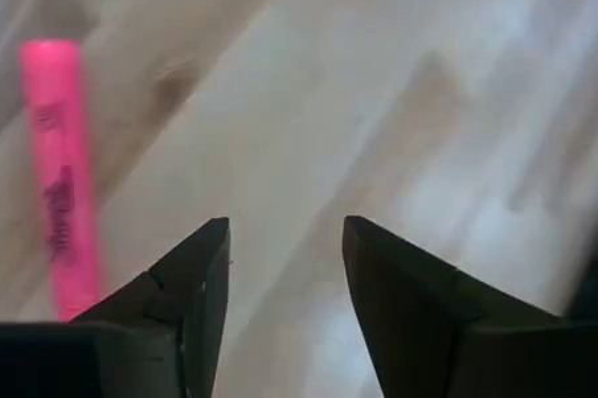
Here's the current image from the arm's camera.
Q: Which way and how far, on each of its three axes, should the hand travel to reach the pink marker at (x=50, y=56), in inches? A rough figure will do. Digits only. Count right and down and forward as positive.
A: [-3, -2, 2]
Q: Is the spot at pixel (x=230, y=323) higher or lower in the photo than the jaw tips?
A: lower
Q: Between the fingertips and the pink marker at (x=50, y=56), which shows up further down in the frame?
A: the fingertips
